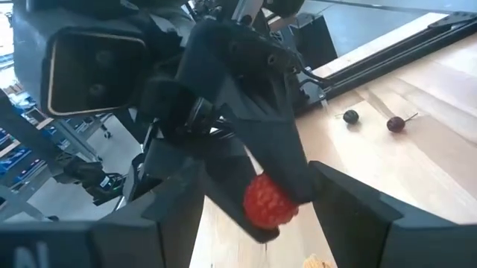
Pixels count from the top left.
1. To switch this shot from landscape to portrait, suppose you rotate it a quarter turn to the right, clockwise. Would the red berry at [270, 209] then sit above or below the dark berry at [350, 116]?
Above
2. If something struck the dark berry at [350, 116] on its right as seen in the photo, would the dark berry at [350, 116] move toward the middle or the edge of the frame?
The middle
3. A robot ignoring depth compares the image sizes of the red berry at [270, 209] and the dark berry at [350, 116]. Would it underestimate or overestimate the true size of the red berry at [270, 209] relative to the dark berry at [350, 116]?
Overestimate
